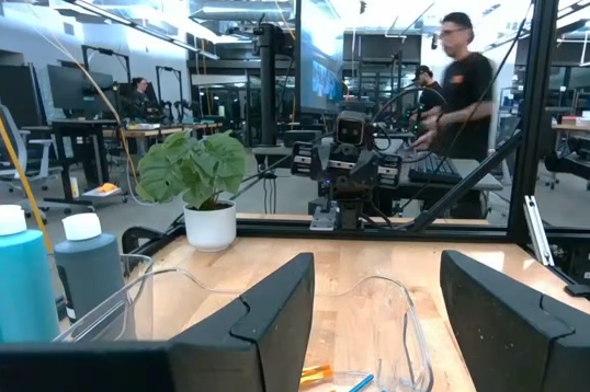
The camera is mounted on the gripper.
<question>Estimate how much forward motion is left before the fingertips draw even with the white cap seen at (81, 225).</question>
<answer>Approximately 19.9 cm.</answer>
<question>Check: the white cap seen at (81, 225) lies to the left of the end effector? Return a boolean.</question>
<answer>True</answer>
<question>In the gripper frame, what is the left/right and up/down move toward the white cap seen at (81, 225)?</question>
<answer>Left 25.0 cm and down 7.6 cm.</answer>
